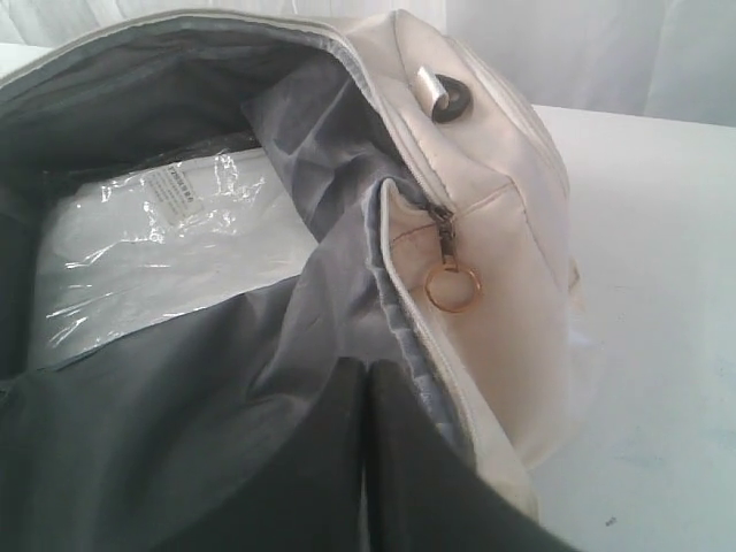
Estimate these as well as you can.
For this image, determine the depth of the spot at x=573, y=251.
Approximately 47.8 centimeters.
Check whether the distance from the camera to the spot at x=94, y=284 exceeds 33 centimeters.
Yes.
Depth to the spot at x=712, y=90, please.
Approximately 60.9 centimeters.
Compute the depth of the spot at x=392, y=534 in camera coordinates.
Approximately 6.3 centimeters.
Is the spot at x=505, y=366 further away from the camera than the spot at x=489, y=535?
Yes.
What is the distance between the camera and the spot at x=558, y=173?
Approximately 29.9 centimeters.
